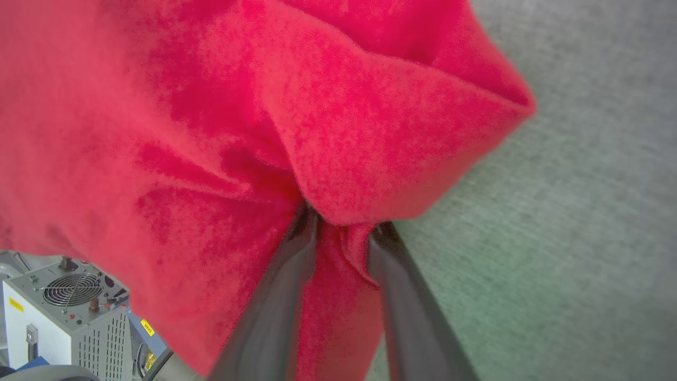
The camera is separated from the surface at column 470, row 291 by 8.8 cm.
The surface at column 484, row 16 and the surface at column 579, row 329 are 9.8 cm apart.
The estimated depth of the surface at column 580, row 227 from the camera is 7.0 cm.
The z-distance from the camera to the surface at column 597, row 41 is 6.1 cm.
The distance from the camera to the surface at column 484, row 16 is 6.8 cm.
The surface at column 579, row 329 appears at a camera distance of 7.7 cm.
From where the picture was taken, the surface at column 511, row 228 is about 7.8 cm away.
